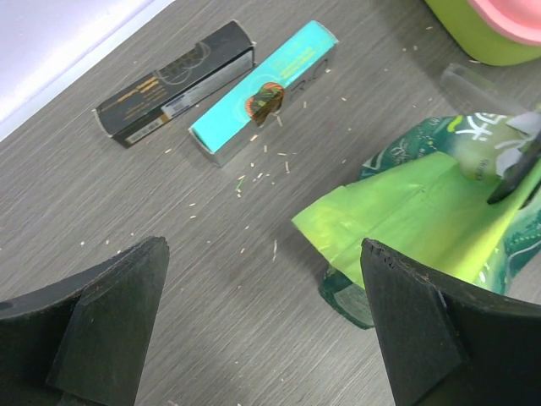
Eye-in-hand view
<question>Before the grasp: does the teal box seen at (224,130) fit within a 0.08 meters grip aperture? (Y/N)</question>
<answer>Y</answer>
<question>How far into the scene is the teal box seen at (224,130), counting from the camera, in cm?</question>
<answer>Roughly 34.3 centimeters</answer>
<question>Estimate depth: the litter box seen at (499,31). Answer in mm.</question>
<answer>Roughly 322 millimeters</answer>
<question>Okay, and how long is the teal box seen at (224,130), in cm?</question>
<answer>Roughly 19.0 centimeters</answer>
